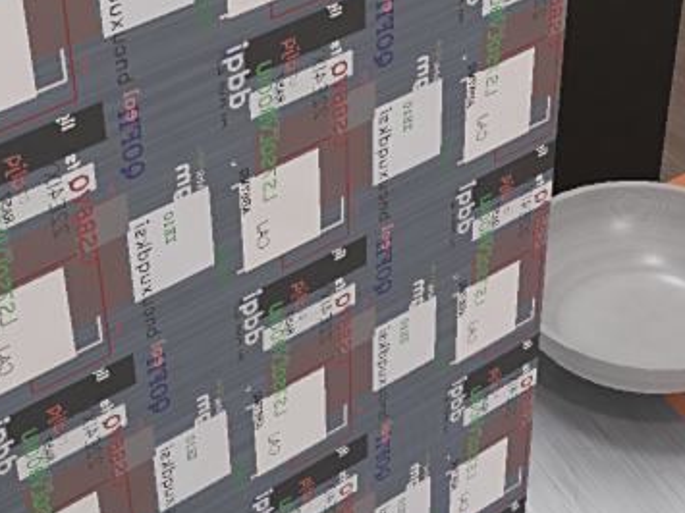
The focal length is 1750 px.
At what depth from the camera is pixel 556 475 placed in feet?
1.87

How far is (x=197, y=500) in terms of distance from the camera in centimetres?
40.9

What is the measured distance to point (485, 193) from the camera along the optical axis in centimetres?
42.1

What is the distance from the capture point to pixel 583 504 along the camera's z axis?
1.836 feet

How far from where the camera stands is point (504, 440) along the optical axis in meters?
0.48

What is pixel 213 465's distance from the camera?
40.6cm

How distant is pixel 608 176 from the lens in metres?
1.25

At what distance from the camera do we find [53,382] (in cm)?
35.8
